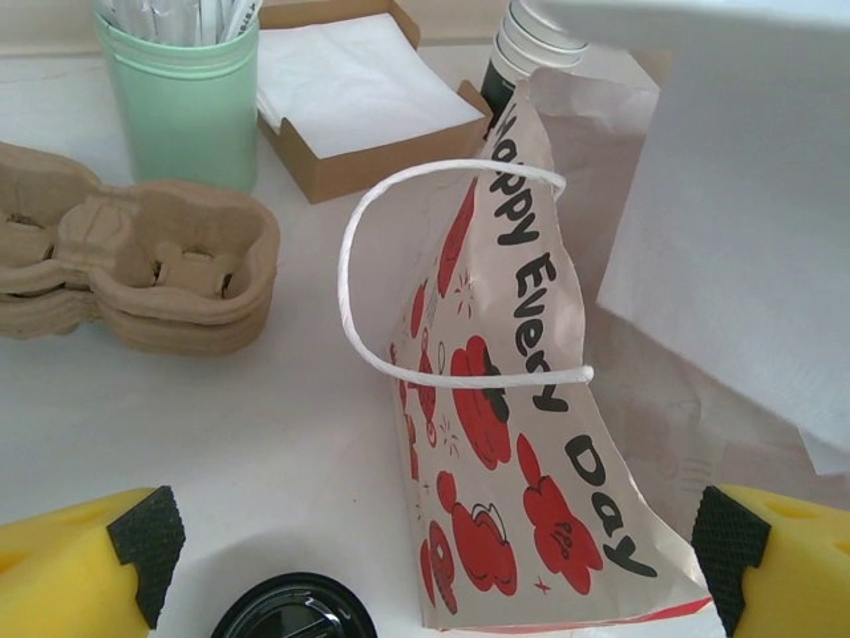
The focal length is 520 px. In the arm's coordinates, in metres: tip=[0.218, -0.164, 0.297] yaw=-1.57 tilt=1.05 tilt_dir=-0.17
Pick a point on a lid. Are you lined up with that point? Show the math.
Lid: at (306, 605)
Where the gripper would land if it went straight down: (312, 611)
Gap right in the picture ≈ -0.003 m
Gap up in the picture ≈ 0.002 m
Picture right, in the arm's axes = (cos(yaw), sin(yaw)) = (cos(-1.57), sin(-1.57)) = (0.001, -1.000)
Picture up, in the arm's axes = (-sin(yaw), cos(yaw)) = (1.000, 0.001)
Move = gap right × picture right + gap up × picture up = -0.003 × (0.001, -1.000) + 0.002 × (1.000, 0.001) = (0.002, 0.003) m
Goal = tip + move = (0.218, -0.164) + (0.002, 0.003) = (0.220, -0.161) m
Distance to move = √(0.002² + 0.003²) = 0.004 m
Lined up (within 0.02 m)? 0.004 < 0.02, so yes
